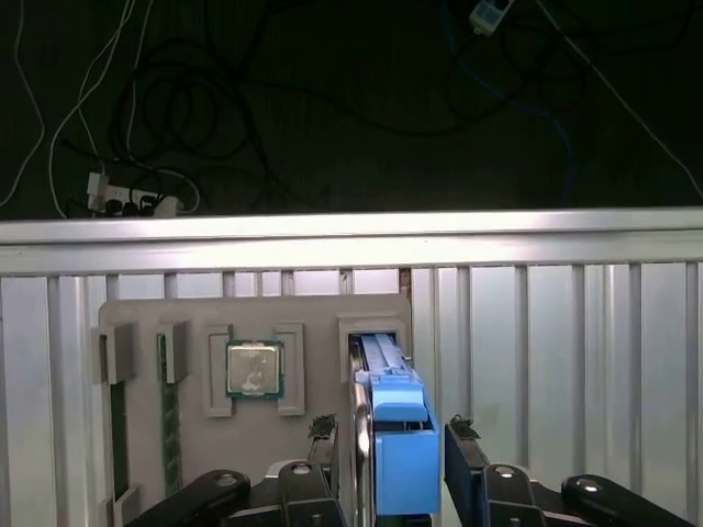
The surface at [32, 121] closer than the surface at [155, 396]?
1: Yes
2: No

2: No

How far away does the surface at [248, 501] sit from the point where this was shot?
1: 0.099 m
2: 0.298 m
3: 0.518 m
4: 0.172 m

1: 0.099 m

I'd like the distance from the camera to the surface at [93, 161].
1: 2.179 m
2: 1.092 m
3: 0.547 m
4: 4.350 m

2: 1.092 m

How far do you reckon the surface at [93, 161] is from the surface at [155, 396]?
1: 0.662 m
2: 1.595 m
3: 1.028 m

3: 1.028 m

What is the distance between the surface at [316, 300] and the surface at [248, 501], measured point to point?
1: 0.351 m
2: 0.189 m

2: 0.189 m

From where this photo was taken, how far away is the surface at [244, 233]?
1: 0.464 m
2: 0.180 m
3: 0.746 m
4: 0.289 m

4: 0.289 m

